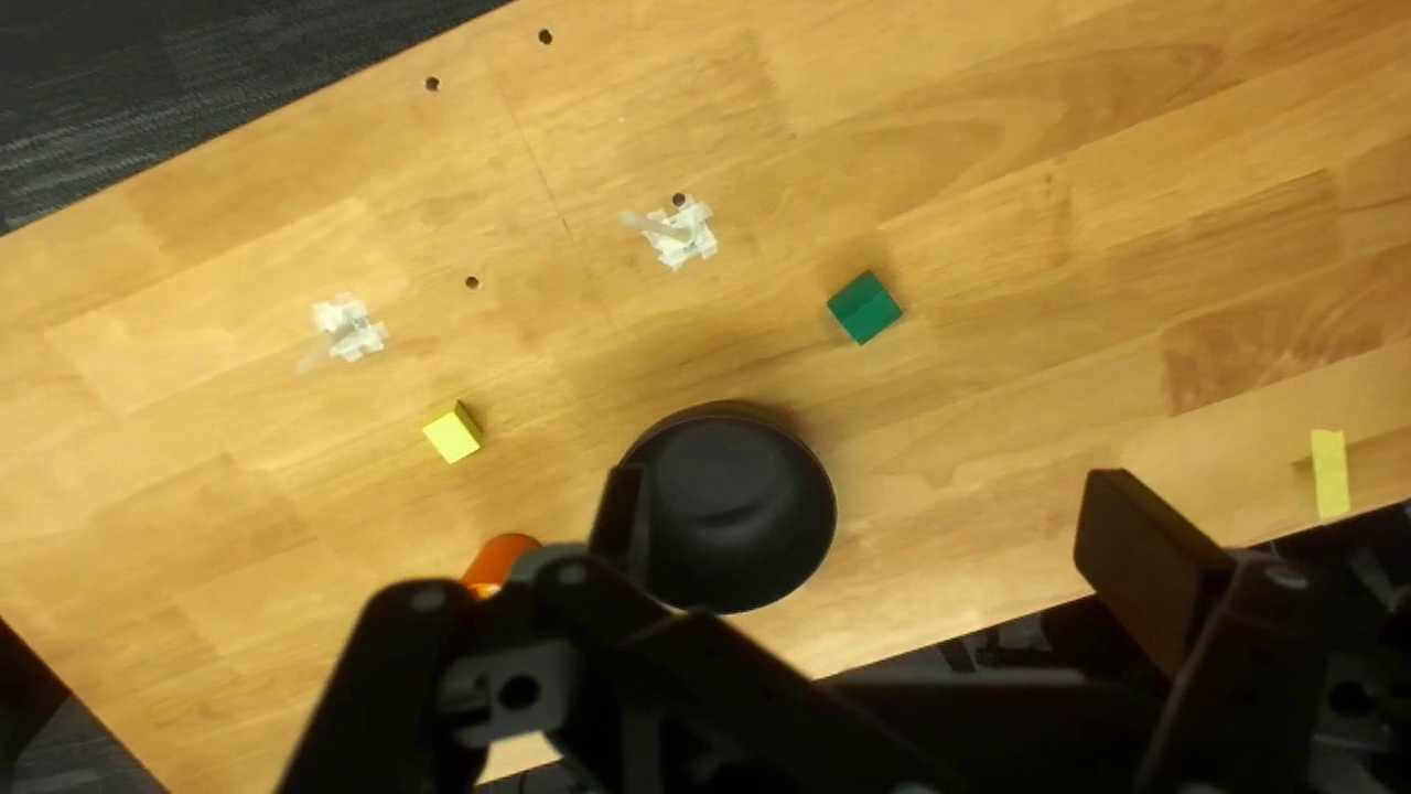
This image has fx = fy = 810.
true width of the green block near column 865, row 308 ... 39 mm.
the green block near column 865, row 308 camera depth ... 553 mm.
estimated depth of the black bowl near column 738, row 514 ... 654 mm.
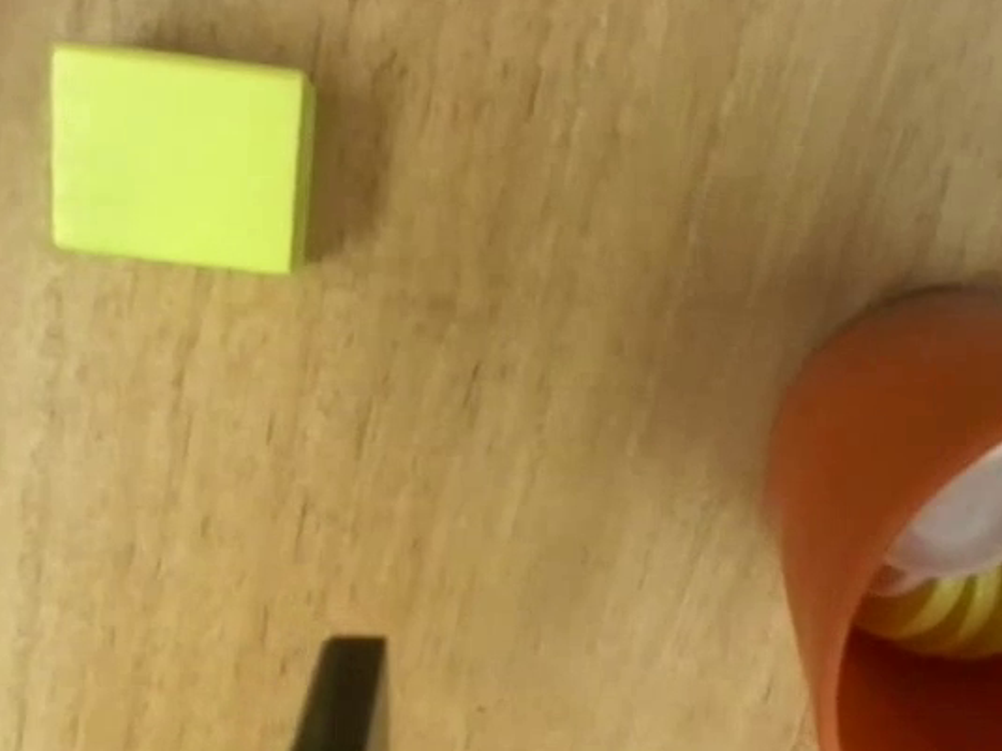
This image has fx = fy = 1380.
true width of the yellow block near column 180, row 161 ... 36 mm.
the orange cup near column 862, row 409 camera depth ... 191 mm.
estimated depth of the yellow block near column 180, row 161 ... 192 mm.
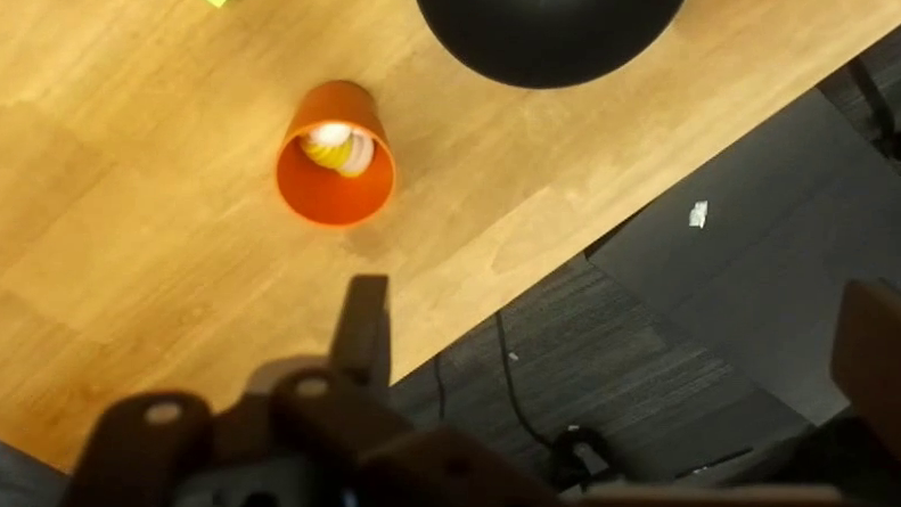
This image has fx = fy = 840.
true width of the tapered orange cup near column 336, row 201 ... 80 mm.
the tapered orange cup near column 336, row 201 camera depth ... 560 mm.
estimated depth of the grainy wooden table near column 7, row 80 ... 557 mm.
